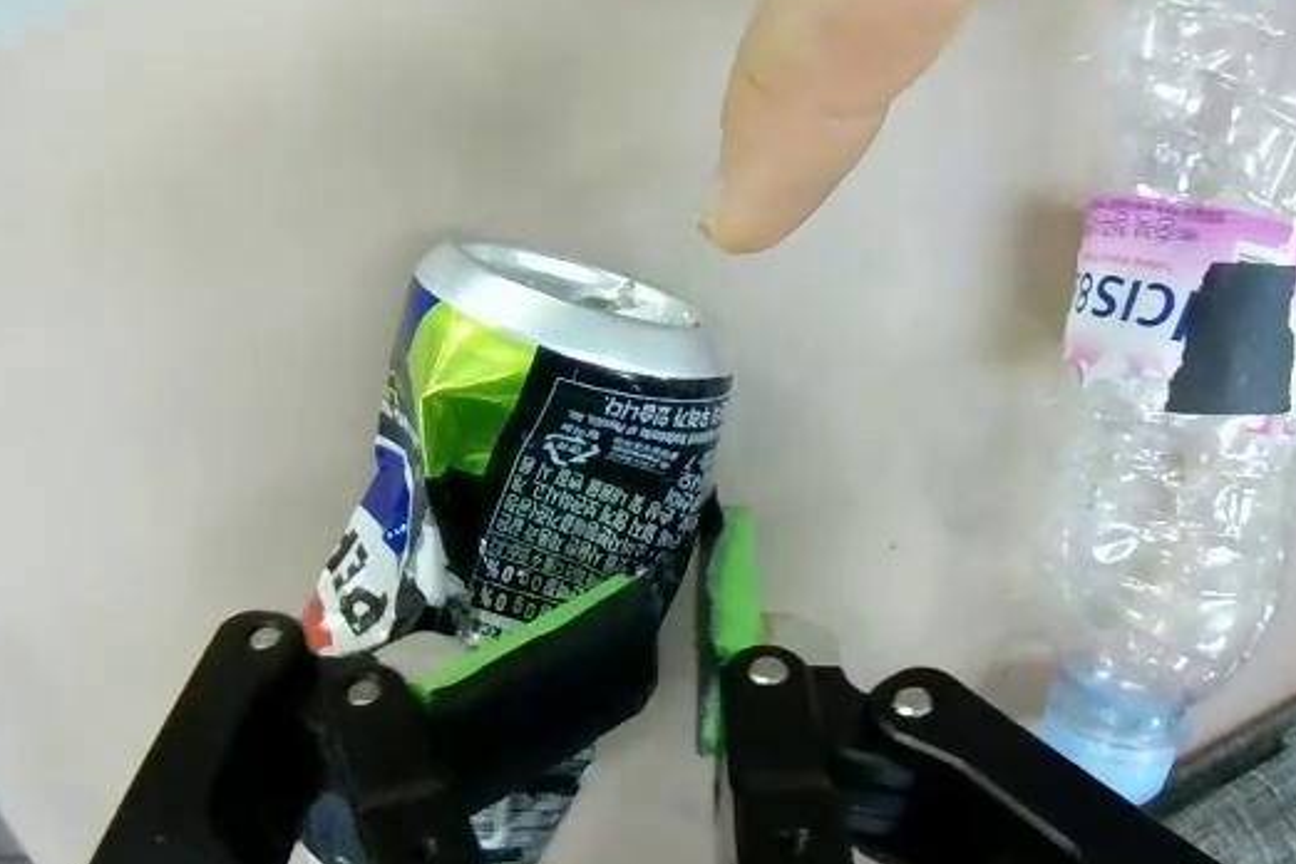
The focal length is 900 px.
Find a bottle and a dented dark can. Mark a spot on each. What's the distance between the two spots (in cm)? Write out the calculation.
Bottle: pixel (1212, 259), depth ≈ 12.6 cm
Dented dark can: pixel (557, 396), depth ≈ 12.3 cm
Gap in the image plane ≈ 10.7 cm
Depth gap = 12.6 - 12.3 = 0.3 cm
Straight-line distance = sqrt(gap in the image plane^2 + depth gap^2) = sqrt(10.7^2 + 0.3^2) = 10.7 cm
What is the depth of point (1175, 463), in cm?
13.3
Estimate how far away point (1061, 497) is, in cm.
17.7
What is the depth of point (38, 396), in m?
0.17
